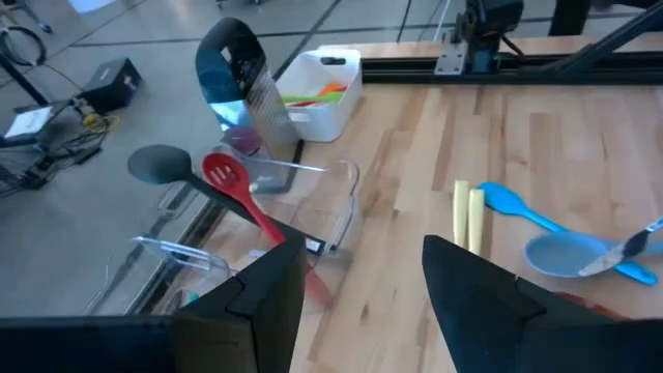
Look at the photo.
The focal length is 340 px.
If the wrist camera were aimed at the red slotted spoon at (x=224, y=171), which way should it pan to aim at the blue spoon at (x=583, y=245), left or right? right
If objects are stored in an array ordered by image column, with index 0 at the left, which gets the last index: the red slotted spoon at (x=224, y=171) or the blue spoon at (x=583, y=245)? the blue spoon
